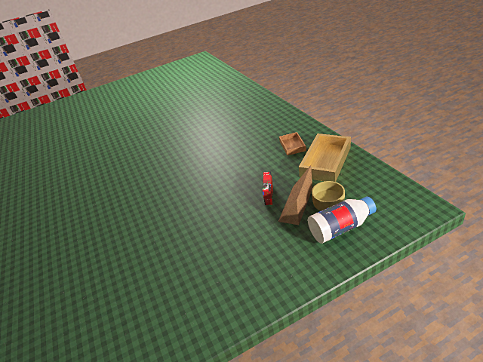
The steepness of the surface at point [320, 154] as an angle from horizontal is 0°.
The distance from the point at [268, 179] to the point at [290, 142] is 18 cm.
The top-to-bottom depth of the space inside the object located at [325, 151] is 2 cm.
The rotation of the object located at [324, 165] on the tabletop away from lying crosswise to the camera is 64°.
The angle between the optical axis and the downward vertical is 52°.
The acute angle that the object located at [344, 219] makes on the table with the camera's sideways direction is 24°.
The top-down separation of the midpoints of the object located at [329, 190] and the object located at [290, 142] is 21 cm.
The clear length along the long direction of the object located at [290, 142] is 6 cm.
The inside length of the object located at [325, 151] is 11 cm.
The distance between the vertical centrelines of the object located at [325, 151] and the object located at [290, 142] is 10 cm.
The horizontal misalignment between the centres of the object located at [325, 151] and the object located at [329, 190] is 13 cm.
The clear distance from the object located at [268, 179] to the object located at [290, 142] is 11 cm.
